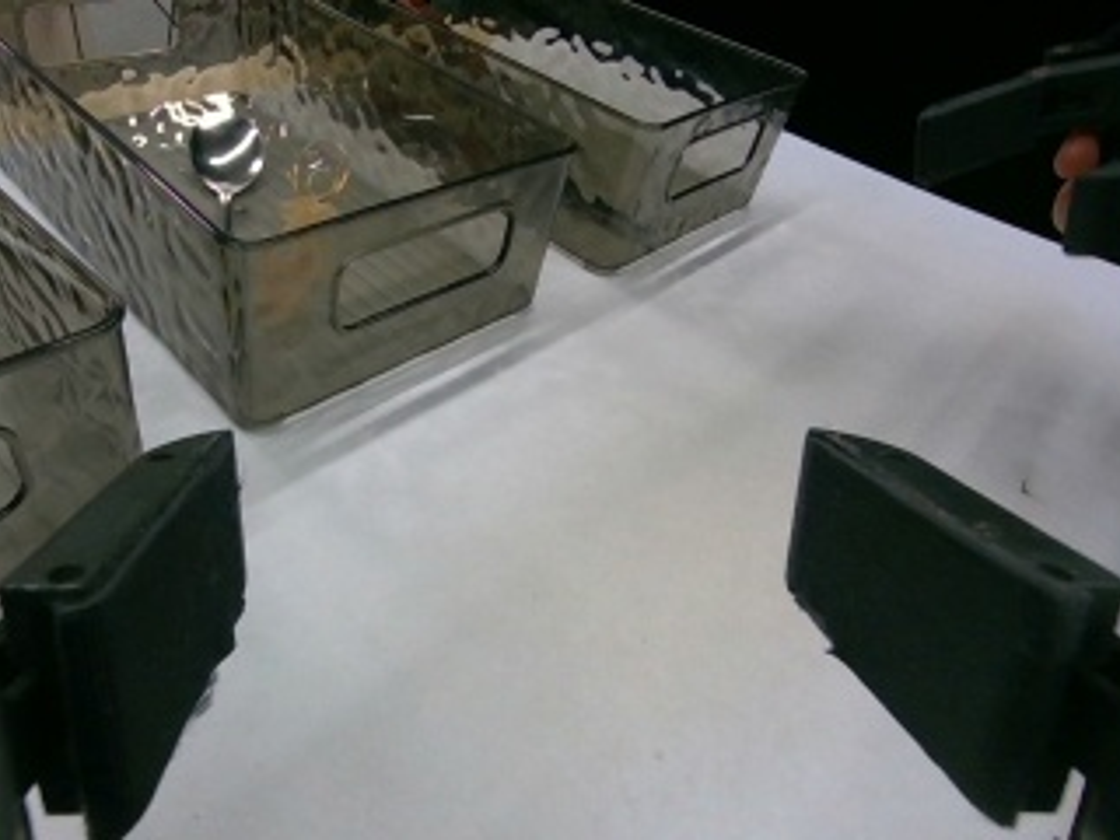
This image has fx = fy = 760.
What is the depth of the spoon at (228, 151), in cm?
36.2
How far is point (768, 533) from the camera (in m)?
0.266
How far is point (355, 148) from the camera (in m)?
0.400
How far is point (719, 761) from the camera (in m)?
0.203
